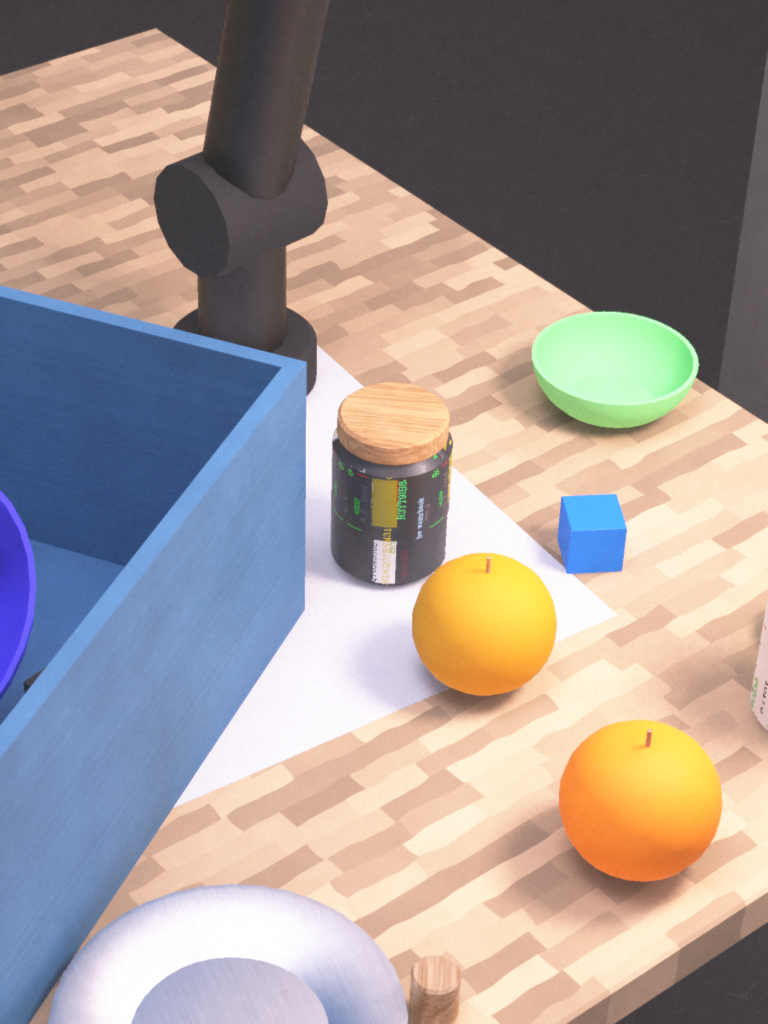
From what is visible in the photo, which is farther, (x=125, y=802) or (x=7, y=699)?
(x=7, y=699)

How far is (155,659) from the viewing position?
1.05 metres

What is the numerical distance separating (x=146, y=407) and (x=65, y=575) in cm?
12.9

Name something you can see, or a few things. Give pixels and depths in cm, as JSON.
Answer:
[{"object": "bowl", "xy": [613, 368], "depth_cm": 143.8}, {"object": "block", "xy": [591, 533], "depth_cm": 126.1}]

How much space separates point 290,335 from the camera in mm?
1406

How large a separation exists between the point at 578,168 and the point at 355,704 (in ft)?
6.58

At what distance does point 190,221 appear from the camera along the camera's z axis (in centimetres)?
132.3

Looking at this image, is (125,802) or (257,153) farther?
(257,153)

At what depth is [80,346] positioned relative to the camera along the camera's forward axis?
1184mm

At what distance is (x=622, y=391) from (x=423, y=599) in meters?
0.31

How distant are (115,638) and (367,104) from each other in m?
2.32

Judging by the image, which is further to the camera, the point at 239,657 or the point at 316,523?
the point at 316,523

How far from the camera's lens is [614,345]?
1440 millimetres

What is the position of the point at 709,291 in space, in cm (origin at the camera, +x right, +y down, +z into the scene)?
(42.1, -28.5, 283.6)

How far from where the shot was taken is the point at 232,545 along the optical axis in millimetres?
1107

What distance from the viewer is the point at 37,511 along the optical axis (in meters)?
1.27

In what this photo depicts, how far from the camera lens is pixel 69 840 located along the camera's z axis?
1.00 m

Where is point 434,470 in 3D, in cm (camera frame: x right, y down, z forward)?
(2.8, -2.3, 121.9)
